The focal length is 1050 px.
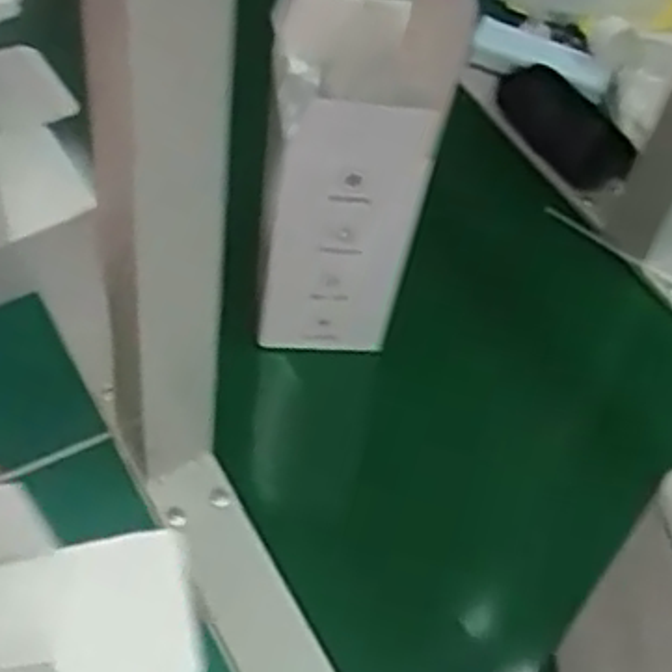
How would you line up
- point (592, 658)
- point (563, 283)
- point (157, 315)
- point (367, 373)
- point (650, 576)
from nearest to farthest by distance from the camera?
point (650, 576) → point (592, 658) → point (157, 315) → point (563, 283) → point (367, 373)

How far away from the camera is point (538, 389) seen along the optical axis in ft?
2.427

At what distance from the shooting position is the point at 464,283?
28.97 inches

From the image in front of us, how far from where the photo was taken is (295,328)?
60.3 cm

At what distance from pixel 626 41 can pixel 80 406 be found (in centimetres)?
45.4

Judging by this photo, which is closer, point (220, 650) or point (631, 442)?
point (220, 650)

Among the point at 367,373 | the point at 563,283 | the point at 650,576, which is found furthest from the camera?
the point at 367,373

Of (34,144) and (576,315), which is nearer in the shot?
(34,144)

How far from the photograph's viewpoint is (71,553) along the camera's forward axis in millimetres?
475

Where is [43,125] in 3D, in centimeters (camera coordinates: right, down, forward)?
(-16.9, -12.1, 59.2)

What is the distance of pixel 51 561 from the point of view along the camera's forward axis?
474 millimetres

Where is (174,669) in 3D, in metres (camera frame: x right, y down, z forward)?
(-0.070, 0.144, 0.463)

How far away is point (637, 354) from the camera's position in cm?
69.2

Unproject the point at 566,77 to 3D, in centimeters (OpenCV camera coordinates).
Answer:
(16.8, -18.9, 75.5)

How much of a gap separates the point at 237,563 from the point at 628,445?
0.313 m

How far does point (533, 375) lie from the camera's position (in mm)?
738

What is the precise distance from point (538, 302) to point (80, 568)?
0.369 metres

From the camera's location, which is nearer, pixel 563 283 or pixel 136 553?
pixel 136 553

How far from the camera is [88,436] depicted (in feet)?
1.842

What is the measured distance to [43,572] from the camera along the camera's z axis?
1.555 ft

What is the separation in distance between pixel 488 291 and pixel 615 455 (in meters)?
0.140

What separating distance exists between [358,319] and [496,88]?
0.893 feet

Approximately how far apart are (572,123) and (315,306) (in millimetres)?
273
